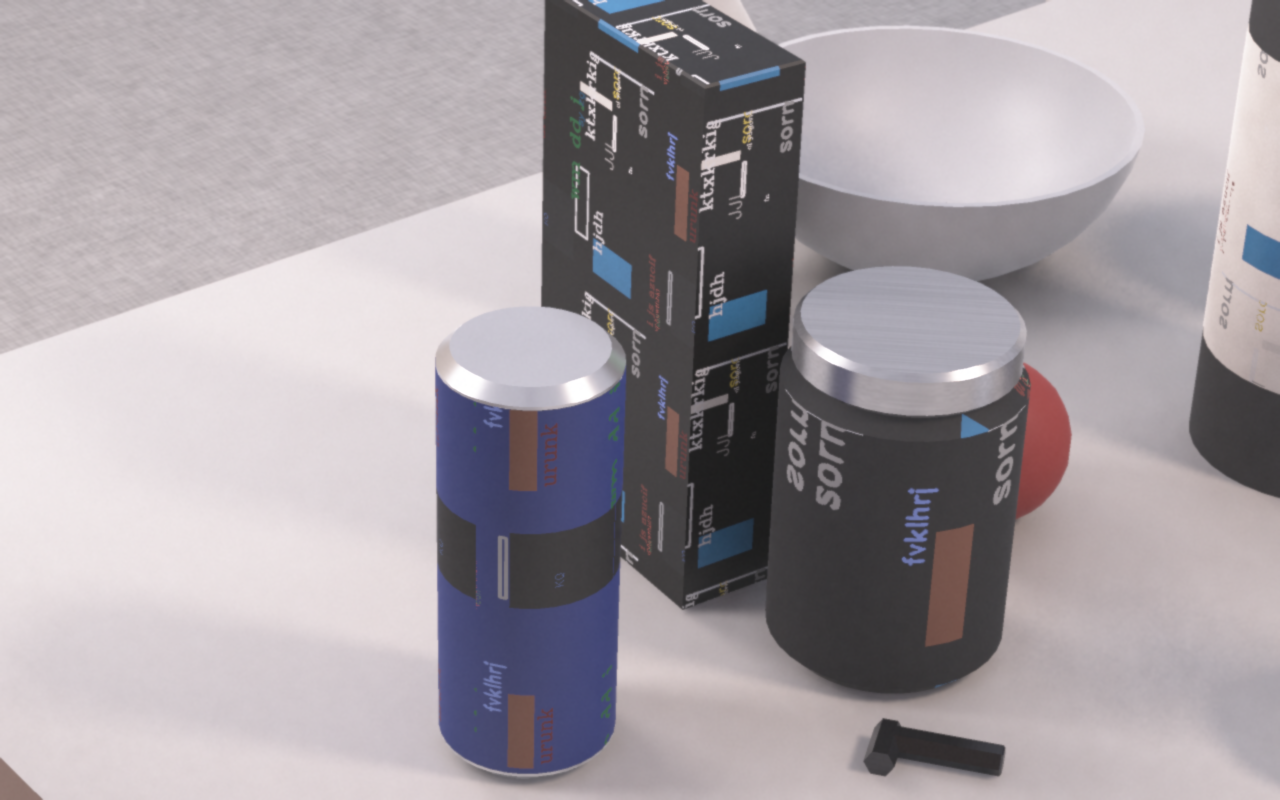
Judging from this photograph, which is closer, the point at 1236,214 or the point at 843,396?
the point at 843,396

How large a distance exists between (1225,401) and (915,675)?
0.185m

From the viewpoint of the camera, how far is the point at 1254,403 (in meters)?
0.968

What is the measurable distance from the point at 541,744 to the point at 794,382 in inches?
5.14

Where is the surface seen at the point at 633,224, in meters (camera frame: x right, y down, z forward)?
(-0.002, -0.054, 0.870)

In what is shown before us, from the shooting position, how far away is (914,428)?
822 mm

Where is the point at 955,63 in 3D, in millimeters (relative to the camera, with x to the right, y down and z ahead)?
(131, -140, 1178)

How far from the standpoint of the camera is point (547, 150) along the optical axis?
0.902 m

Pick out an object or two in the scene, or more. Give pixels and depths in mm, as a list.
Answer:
- hex key [930,750]: 841 mm
- jar [896,478]: 828 mm

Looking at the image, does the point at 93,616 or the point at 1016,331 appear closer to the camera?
the point at 1016,331

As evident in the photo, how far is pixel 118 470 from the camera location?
3.191 feet

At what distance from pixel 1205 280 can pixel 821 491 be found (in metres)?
0.329

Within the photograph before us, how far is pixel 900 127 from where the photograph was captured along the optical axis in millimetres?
1179

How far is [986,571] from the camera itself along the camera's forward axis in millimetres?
857

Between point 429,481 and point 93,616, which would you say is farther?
point 429,481

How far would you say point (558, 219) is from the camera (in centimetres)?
90.8

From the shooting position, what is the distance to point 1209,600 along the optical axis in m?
0.924

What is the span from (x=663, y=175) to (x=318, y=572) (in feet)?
0.600
